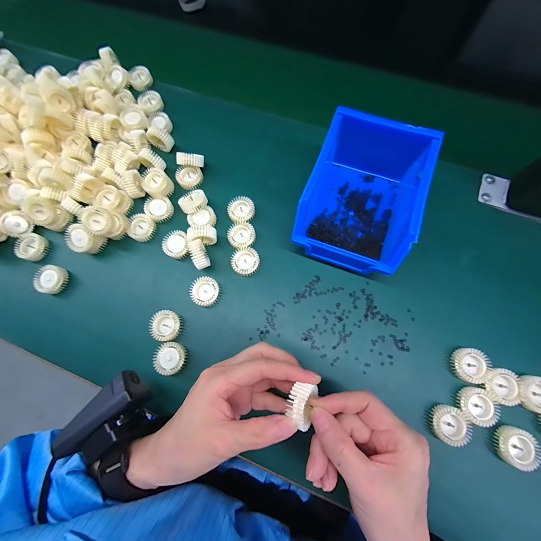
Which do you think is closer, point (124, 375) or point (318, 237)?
point (124, 375)

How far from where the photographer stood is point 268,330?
275mm

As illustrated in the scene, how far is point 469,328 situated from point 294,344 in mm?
184

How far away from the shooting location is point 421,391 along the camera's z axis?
25.2 centimetres

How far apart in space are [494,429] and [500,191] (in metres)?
0.258

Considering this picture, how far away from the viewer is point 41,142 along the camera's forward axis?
1.046 feet

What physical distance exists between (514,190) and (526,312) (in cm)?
13.6

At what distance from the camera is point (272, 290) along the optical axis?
28.6 centimetres

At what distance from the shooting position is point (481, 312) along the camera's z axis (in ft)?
0.891

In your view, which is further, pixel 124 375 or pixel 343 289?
pixel 343 289

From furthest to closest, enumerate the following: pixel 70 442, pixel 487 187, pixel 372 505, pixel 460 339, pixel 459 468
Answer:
1. pixel 487 187
2. pixel 460 339
3. pixel 459 468
4. pixel 70 442
5. pixel 372 505

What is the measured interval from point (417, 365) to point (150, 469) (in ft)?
0.818

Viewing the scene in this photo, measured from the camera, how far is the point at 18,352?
126.1 centimetres

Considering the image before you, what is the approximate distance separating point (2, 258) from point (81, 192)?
133mm

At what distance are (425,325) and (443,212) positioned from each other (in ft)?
0.443

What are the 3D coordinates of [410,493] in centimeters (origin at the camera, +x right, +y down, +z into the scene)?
(8.9, 14.2, 16.4)

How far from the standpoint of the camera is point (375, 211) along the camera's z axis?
30.0 centimetres

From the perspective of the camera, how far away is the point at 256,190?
32.9 cm

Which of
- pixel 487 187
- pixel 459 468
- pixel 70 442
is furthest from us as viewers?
pixel 487 187

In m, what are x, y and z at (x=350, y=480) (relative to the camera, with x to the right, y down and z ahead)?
(0.052, 0.136, 0.167)

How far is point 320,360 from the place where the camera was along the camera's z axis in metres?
0.264

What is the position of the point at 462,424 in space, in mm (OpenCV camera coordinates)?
(174, 139, 232)

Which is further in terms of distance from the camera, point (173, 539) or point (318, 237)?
point (318, 237)
